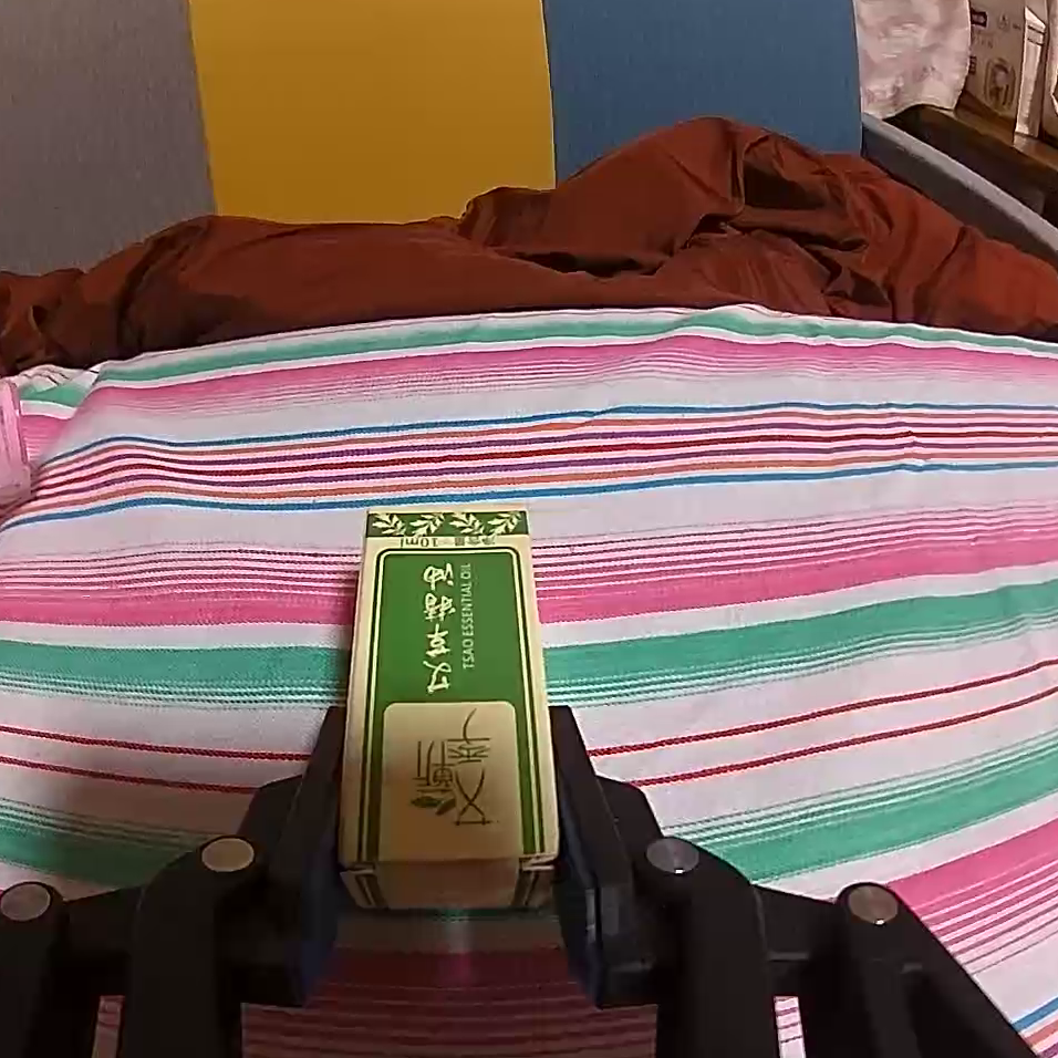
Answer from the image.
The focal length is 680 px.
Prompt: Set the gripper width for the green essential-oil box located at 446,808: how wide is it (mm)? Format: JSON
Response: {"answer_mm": 30}

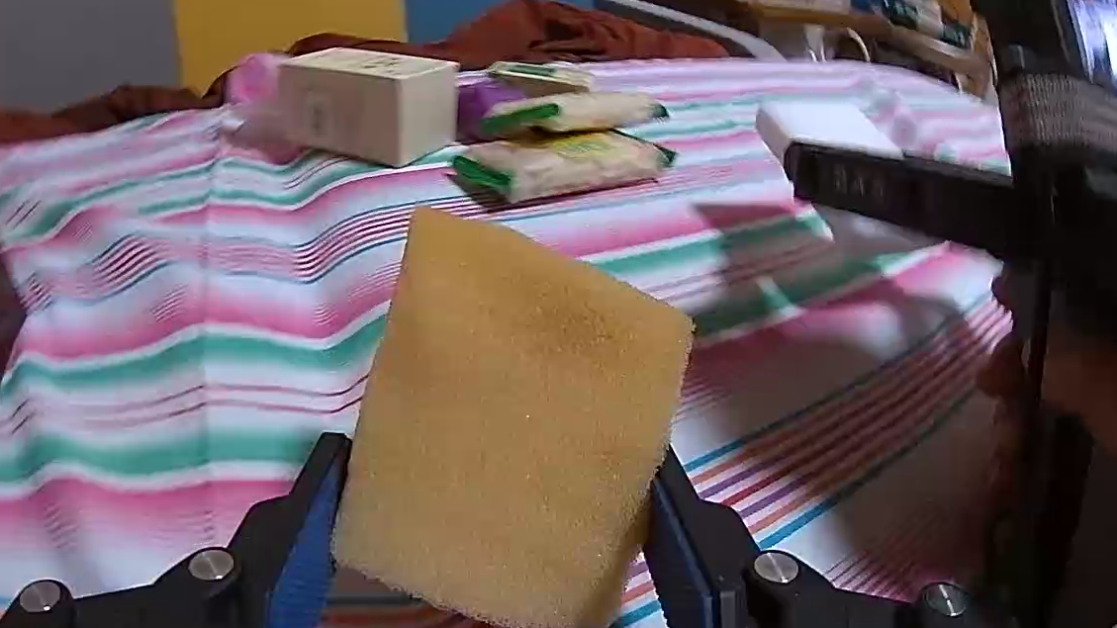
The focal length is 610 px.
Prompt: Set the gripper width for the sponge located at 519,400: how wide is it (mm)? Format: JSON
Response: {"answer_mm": 55}

